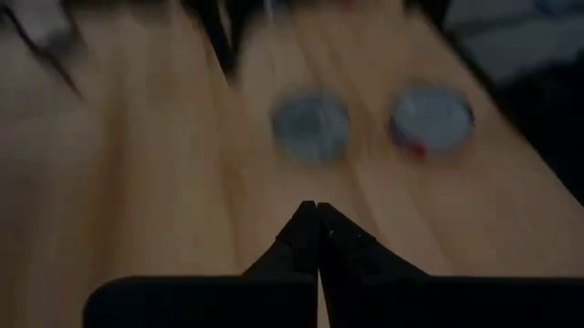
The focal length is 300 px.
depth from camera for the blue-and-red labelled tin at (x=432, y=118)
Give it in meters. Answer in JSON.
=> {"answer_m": 0.315}
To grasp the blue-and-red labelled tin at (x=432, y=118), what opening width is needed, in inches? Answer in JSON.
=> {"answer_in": 3.5}
